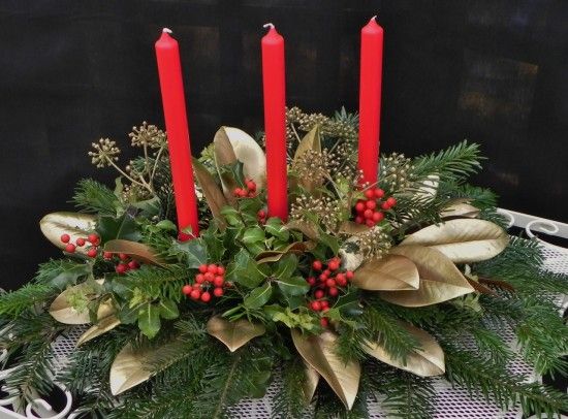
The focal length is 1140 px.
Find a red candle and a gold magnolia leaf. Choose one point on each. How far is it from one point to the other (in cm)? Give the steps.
Red candle: at (177, 131), depth ≈ 114.2 cm
Gold magnolia leaf: at (463, 239), depth ≈ 122.2 cm
Difference across the image ≈ 31.9 cm
Depth difference = 122.2 - 114.2 = 8.0 cm
Distance = sqrt(difference across the image^2 + depth difference^2) = sqrt(31.9^2 + 8.0^2) = 32.9 cm
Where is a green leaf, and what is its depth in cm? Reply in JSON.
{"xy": [245, 270], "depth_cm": 114.0}
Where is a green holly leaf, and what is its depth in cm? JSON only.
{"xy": [150, 320], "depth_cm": 112.2}
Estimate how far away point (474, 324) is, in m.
1.191
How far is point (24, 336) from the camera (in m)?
1.209
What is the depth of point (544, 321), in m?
1.176
